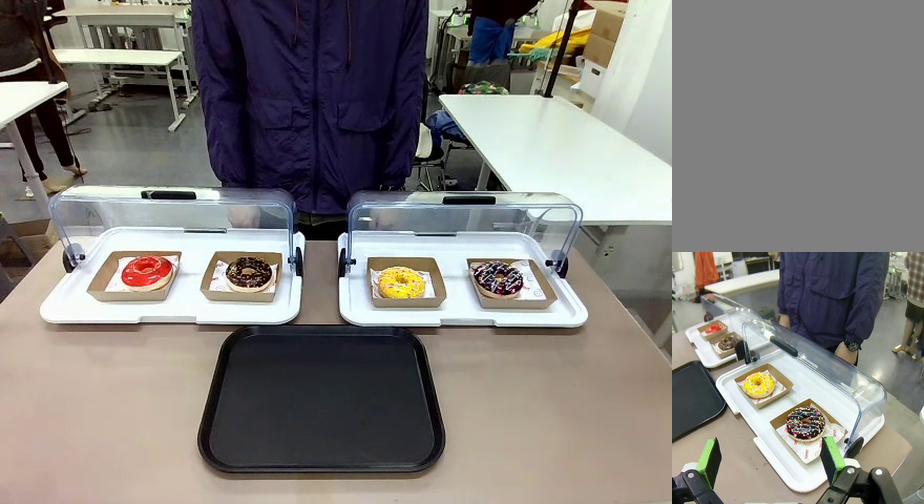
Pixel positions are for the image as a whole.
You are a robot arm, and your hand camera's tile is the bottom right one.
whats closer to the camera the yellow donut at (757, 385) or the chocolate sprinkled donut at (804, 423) chocolate sprinkled donut
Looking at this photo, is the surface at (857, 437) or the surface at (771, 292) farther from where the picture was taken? surface at (771, 292)
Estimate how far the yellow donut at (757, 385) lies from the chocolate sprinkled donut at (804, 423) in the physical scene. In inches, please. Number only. 7.9
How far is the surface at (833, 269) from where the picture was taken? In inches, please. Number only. 23.2
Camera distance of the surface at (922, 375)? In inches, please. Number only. 73.2
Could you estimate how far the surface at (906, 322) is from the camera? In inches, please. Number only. 77.1
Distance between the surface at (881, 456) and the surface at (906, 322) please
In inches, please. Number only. 82.6
